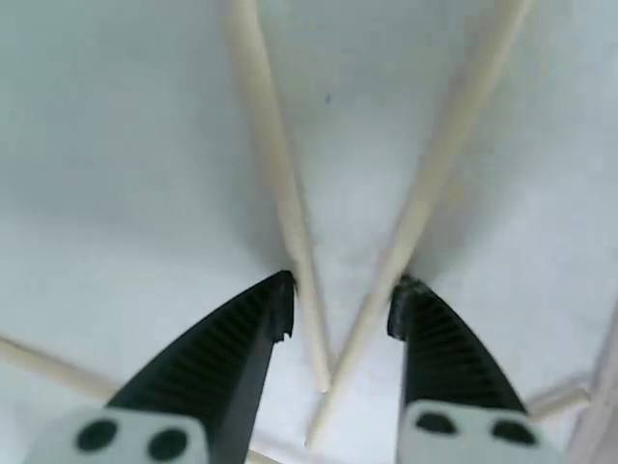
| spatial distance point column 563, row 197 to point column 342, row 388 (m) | 0.100 |
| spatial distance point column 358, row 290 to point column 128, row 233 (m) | 0.077 |
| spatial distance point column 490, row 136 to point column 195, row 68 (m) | 0.076 |
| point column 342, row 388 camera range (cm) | 16.5 |
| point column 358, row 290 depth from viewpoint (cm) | 14.2 |
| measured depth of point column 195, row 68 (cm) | 11.2 |
